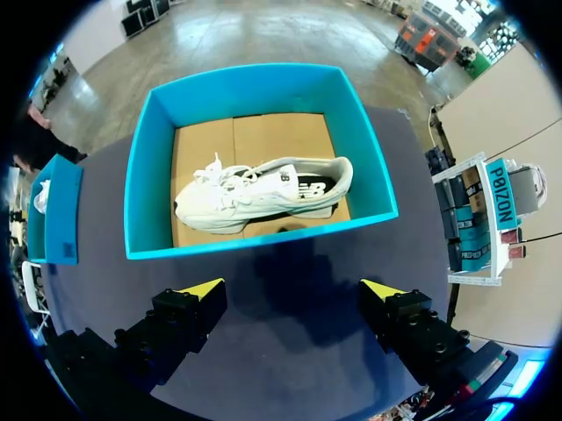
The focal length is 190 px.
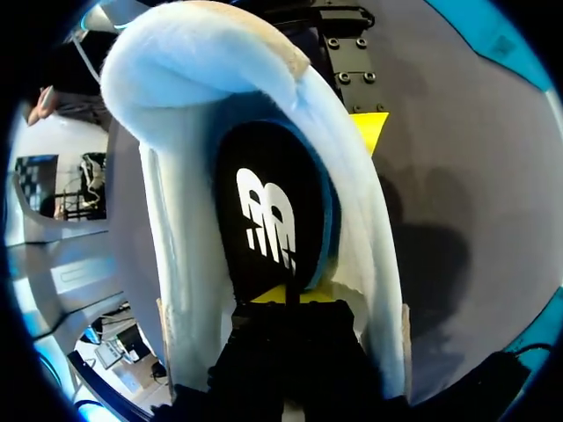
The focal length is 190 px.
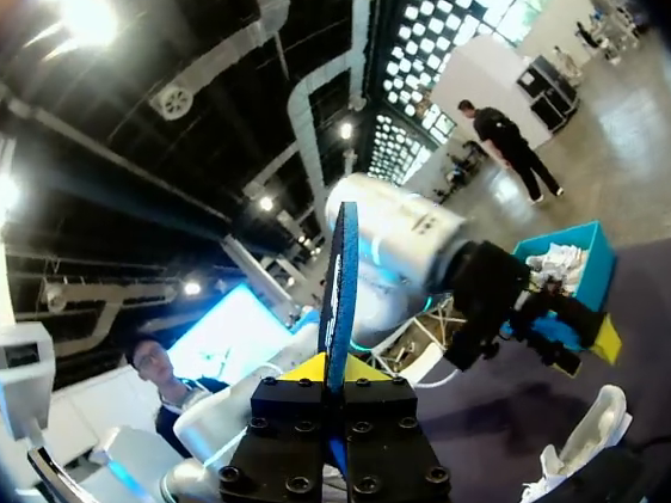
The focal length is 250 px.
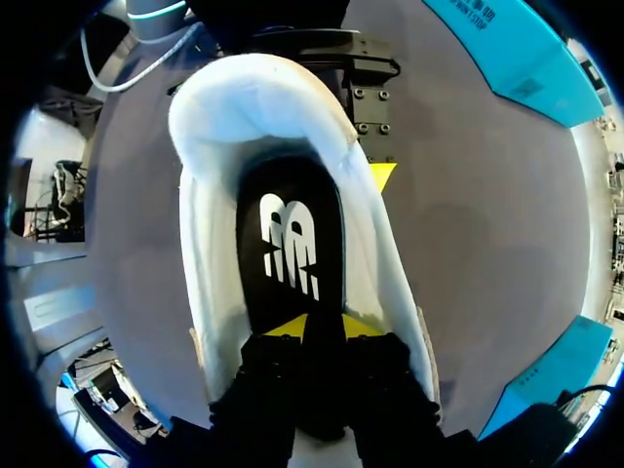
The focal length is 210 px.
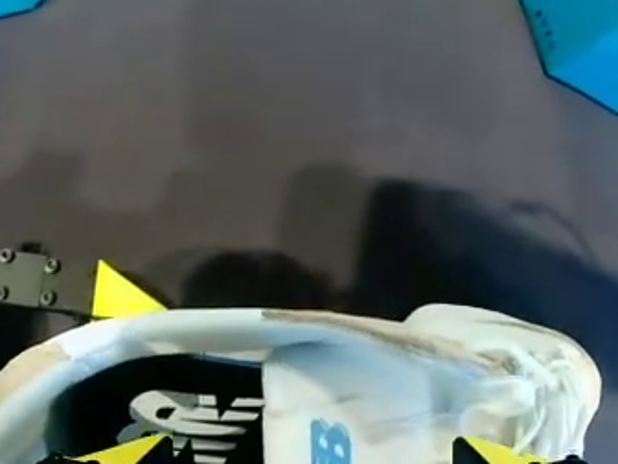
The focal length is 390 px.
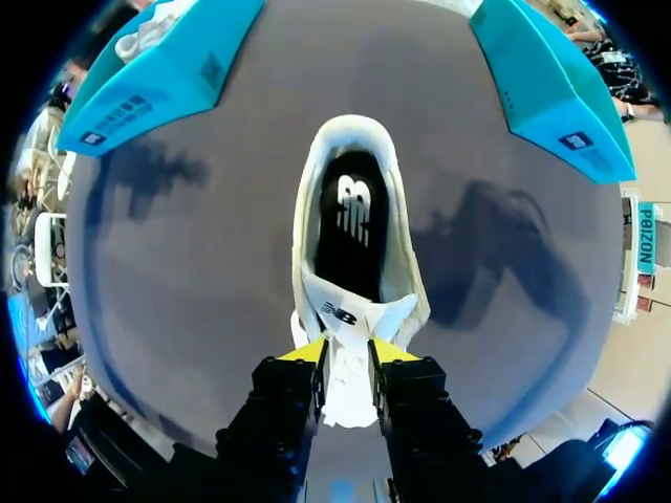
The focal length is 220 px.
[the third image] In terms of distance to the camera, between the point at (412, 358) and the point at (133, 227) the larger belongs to the point at (133, 227).
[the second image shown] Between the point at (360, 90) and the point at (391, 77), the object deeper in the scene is the point at (391, 77).
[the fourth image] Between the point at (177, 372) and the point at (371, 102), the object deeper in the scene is the point at (177, 372).
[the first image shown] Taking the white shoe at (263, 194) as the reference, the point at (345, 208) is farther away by 12.7 cm.
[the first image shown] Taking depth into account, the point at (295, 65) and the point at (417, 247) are 48.3 cm apart.
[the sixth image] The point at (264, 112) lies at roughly 20.5 cm from the camera.
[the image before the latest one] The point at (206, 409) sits 13.3 cm from the camera.
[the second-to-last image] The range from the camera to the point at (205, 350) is 10.6 cm.
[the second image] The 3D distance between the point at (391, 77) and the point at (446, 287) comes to 17.4 cm.
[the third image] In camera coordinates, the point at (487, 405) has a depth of 48.5 cm.
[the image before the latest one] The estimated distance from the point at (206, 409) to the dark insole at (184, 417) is 0.9 cm.
